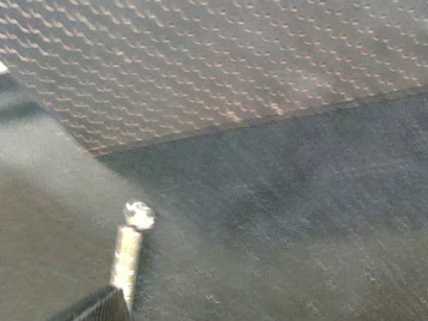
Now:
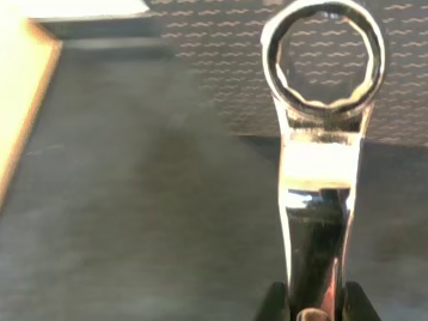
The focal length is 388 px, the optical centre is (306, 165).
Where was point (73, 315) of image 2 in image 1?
out of view
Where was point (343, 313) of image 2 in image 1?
on the gripper
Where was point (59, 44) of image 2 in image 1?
out of view
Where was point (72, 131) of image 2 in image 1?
out of view
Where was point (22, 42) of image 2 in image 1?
out of view
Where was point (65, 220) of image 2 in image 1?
out of view
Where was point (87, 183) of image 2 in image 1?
out of view
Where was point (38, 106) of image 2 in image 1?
out of view
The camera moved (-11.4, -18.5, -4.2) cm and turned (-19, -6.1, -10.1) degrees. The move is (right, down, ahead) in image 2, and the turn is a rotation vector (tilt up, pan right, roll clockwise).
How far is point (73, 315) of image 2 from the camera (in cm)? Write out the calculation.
Same point in image 1: out of view, so can't triangulate
Depth ≈ 49.5 cm
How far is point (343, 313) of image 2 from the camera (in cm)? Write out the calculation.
Same point in image 1: it moves with the camera, so can't triangulate
Depth ≈ 8.2 cm
